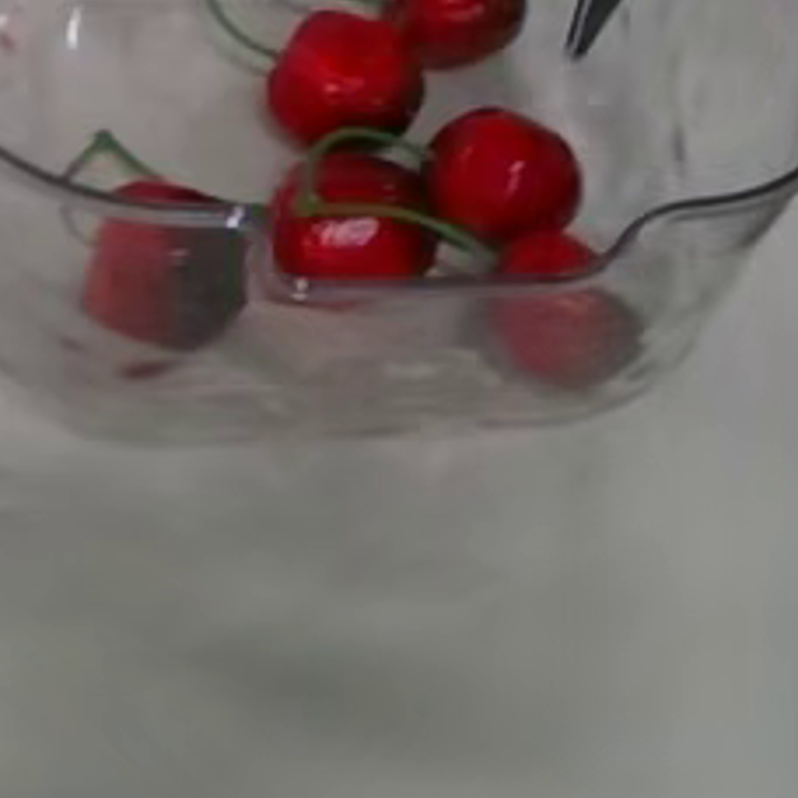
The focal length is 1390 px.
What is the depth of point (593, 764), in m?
0.216
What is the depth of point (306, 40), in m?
0.279
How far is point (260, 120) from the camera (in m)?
0.291
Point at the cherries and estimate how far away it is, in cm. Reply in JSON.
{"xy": [351, 75], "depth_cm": 27.6}
